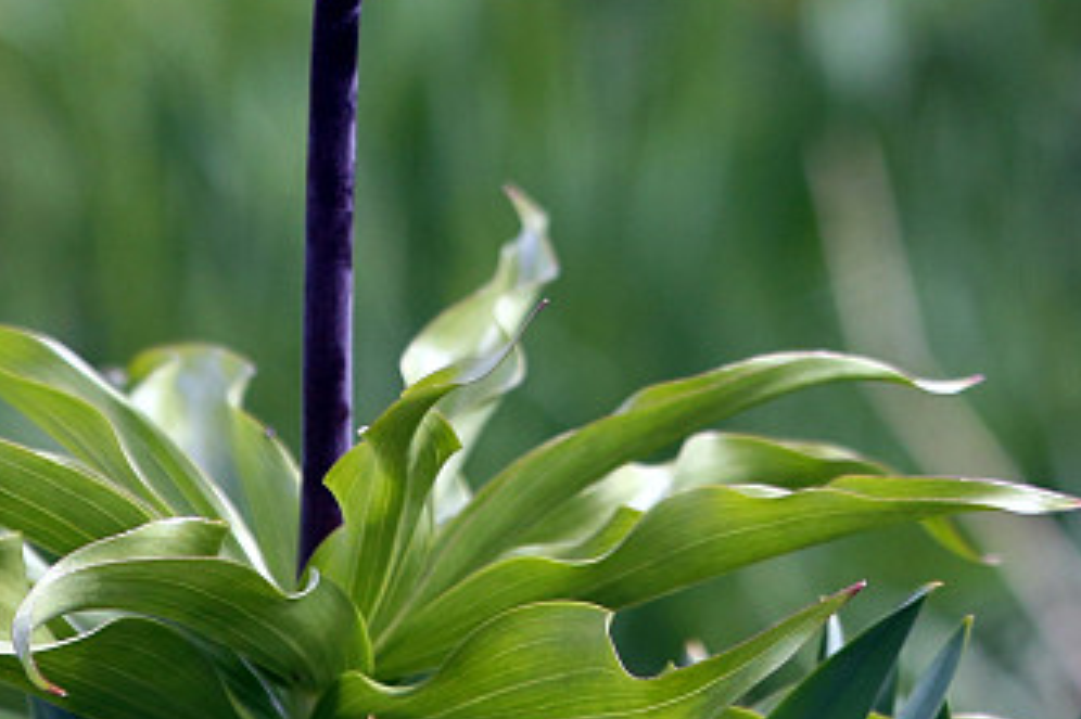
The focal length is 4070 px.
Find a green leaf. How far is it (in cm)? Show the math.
Position in the image: (695, 548)
Edge pixels: (382, 639), (1066, 502)
Span in the image = √((1066 - 382)² + (639 - 502)²) = 698 px
Actual span ≈ 9.8 cm
Distance = focal length · actual span / span in the image = 4070 · 9.8 / 698 = 57.1 cm
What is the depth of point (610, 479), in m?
0.594
